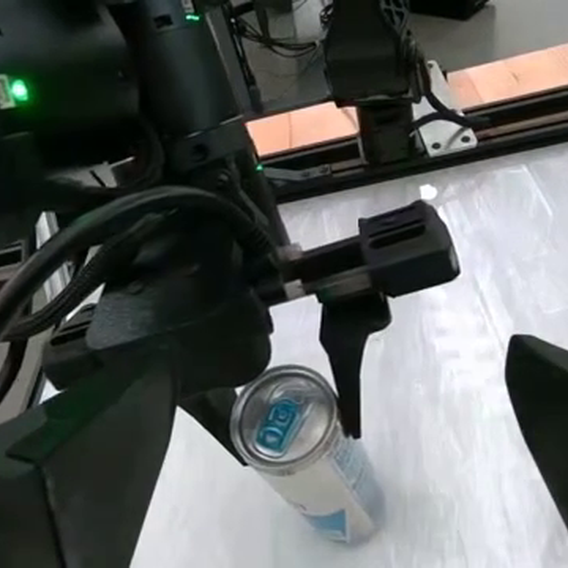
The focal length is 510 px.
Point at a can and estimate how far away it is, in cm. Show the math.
Pixel: (292, 444)
Opposite edges: (267, 480), (350, 437)
Size in pixels = √((350 − 267)² + (480 − 437)²) = 93 px
Physical size ≈ 4.3 cm
Distance = focal length × physical size / size in pixels = 510 × 4.3 / 93 = 23.6 cm
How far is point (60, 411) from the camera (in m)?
0.072
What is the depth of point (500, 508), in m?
0.313
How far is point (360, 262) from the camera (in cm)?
19.7
